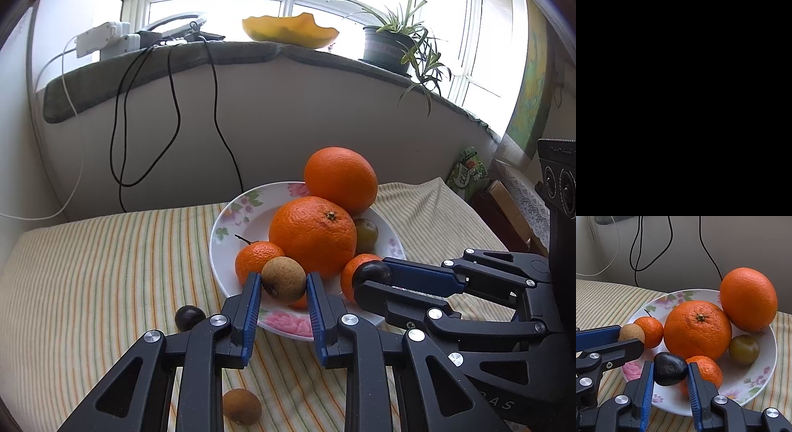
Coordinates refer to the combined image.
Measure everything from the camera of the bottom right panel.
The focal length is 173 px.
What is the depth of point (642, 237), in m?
0.398
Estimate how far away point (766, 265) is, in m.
0.321
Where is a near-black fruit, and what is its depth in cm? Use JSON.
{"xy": [669, 368], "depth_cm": 11.1}
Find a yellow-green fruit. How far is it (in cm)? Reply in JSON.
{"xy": [744, 349], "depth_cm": 15.7}
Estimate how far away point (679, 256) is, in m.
0.401
